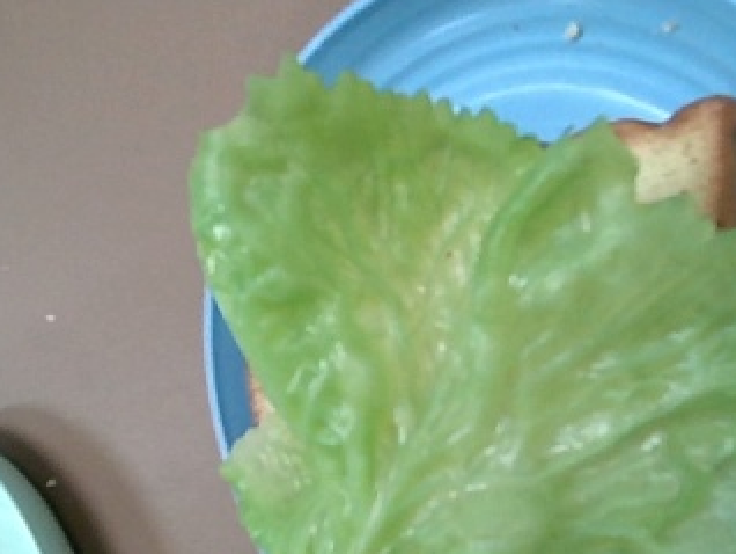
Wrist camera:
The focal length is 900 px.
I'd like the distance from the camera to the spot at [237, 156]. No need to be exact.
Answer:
14 centimetres
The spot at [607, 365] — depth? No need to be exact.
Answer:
14 centimetres
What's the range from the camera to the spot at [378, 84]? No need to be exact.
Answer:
24 centimetres
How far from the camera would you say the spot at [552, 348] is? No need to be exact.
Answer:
14 centimetres
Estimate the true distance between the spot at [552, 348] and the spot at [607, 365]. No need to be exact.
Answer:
1 centimetre
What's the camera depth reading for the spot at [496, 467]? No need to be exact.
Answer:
14 centimetres
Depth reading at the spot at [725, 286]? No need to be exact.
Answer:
13 centimetres
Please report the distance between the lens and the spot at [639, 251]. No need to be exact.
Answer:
13 centimetres
